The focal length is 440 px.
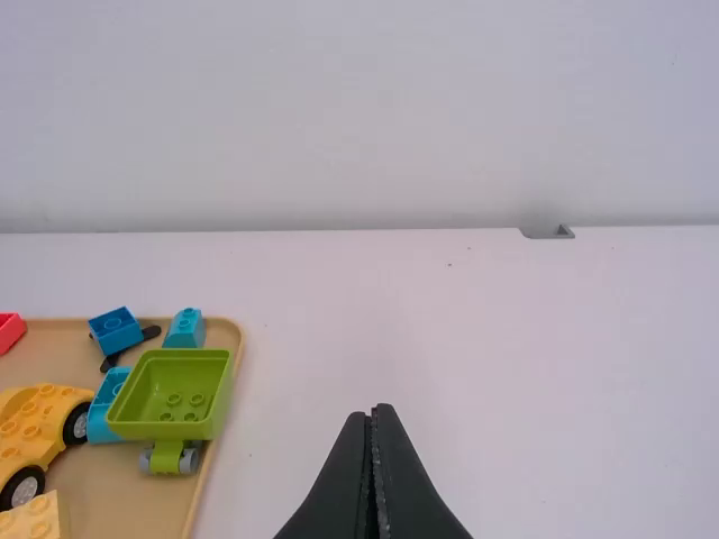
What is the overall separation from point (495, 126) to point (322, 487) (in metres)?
0.539

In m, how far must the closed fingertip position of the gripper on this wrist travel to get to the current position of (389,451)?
0.024

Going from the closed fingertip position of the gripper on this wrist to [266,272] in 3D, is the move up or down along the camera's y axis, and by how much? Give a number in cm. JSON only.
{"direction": "up", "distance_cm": 3.6}

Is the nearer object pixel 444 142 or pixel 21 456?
pixel 21 456

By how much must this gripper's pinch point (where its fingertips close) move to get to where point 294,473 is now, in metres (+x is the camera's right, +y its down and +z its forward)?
(-0.049, 0.096, 0.190)

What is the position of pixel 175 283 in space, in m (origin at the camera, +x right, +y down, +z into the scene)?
(-0.204, 0.010, 0.461)

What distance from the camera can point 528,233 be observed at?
0.567 metres

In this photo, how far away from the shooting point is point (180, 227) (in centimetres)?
58.5

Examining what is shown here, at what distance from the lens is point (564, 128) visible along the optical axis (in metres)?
0.536

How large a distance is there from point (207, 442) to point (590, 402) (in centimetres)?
28.3

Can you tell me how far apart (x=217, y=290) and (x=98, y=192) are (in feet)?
0.810

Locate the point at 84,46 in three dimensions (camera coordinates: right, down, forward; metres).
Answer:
(-0.305, -0.244, 0.466)

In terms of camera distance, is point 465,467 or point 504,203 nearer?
point 465,467

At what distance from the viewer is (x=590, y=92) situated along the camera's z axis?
515mm

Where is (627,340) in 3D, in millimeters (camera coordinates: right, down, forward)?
(233, 60, 392)

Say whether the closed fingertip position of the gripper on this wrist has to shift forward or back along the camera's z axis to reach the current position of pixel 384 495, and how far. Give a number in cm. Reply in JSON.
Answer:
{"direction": "back", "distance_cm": 3.4}

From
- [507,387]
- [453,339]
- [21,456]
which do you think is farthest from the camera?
[453,339]

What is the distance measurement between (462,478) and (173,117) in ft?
1.591

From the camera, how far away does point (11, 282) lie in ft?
1.512

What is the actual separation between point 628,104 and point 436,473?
1.611 ft

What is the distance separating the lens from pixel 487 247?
531 millimetres

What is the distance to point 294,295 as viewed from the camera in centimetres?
44.6

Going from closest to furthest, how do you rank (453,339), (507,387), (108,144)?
1. (507,387)
2. (453,339)
3. (108,144)

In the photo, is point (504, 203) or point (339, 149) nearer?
point (339, 149)

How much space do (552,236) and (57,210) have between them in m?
0.640

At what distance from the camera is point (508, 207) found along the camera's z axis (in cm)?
59.0

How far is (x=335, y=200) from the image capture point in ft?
1.885
